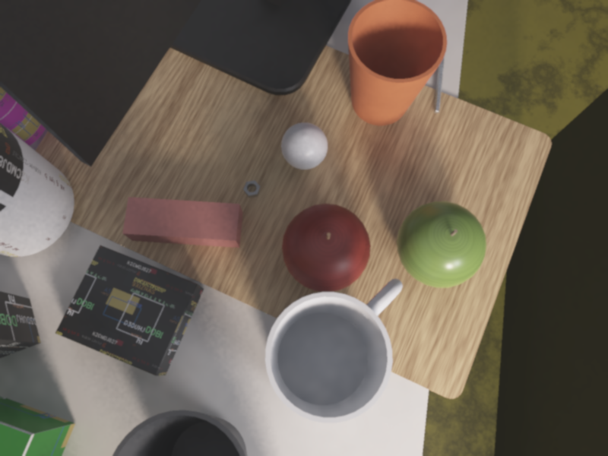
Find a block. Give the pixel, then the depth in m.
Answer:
(183,222), 0.418 m

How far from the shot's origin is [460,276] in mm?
384

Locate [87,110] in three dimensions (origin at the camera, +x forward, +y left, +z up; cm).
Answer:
(32.8, 13.9, 7.5)

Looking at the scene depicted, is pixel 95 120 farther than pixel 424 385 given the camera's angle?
No

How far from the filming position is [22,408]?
393 mm

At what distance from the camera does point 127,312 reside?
39.7cm

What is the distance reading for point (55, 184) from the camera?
410 millimetres

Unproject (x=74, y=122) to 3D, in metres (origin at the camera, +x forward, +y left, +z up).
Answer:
(0.322, 0.144, 0.066)

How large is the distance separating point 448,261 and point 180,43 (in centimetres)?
31.2

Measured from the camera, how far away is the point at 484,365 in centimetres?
117.8

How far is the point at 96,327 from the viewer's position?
39.4 cm

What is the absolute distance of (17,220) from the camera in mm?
374

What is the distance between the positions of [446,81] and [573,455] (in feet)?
2.192

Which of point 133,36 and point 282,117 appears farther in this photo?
point 282,117

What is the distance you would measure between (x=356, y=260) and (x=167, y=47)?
0.213 metres

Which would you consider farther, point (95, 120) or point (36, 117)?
point (95, 120)

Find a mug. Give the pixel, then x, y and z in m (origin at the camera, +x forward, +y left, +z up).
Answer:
(331, 355), at (0.412, -0.022, -0.102)

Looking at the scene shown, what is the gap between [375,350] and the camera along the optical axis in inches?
14.25

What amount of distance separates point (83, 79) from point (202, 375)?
238 mm
